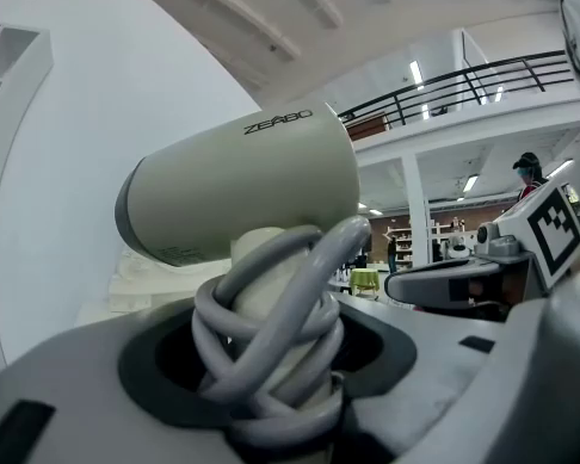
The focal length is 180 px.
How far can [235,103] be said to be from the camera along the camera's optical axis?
1.12m

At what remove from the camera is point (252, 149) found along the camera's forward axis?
0.09 m

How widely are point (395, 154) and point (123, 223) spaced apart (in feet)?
10.33

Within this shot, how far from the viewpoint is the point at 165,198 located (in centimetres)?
9.6

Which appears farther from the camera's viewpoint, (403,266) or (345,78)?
(403,266)

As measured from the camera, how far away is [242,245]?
0.332ft

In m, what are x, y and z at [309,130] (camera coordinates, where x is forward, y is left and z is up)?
(0.090, -0.012, 0.056)

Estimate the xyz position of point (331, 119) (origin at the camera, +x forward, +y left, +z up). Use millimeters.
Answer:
(89, -25, 62)

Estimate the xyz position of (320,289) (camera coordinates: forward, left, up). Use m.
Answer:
(0.073, -0.012, -0.023)

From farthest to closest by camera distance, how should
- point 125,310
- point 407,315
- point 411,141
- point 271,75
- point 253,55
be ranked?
point 271,75 → point 253,55 → point 411,141 → point 125,310 → point 407,315

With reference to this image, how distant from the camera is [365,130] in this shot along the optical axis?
2.81 meters

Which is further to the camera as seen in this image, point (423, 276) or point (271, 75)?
point (271, 75)

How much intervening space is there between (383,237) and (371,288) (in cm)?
321.5

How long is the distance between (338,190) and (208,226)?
3.08 inches

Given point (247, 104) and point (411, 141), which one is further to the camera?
point (411, 141)

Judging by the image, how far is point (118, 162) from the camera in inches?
23.15

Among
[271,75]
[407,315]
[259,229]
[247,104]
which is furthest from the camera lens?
[271,75]

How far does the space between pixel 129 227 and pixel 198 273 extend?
3.009ft

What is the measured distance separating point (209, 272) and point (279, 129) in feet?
3.32

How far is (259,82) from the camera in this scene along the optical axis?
160.14 inches

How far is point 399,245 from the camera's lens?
6131 mm

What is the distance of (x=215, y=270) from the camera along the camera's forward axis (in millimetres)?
981

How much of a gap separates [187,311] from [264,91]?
607.6 centimetres
